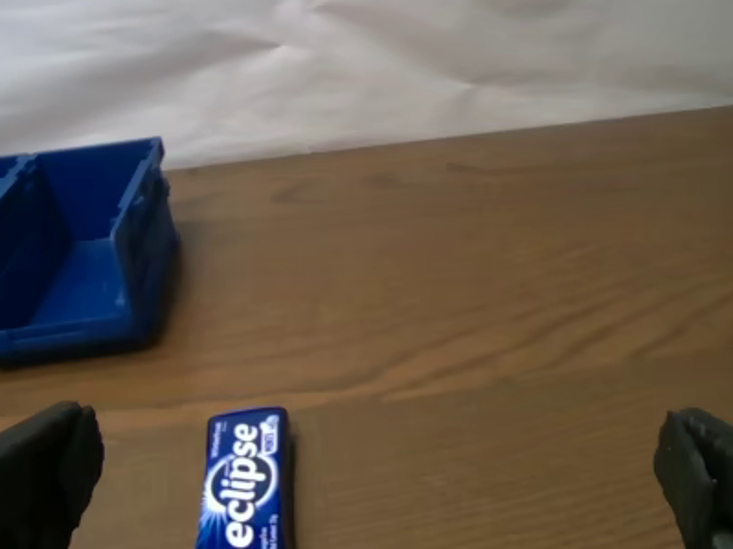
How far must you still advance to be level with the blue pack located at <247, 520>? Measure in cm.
8.4cm

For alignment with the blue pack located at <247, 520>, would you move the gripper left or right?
left

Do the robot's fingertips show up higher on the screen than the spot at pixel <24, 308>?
no

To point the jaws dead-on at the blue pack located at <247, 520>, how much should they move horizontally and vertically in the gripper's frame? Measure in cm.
left 5.8cm, down 15.0cm

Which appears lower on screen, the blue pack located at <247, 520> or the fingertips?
the blue pack located at <247, 520>

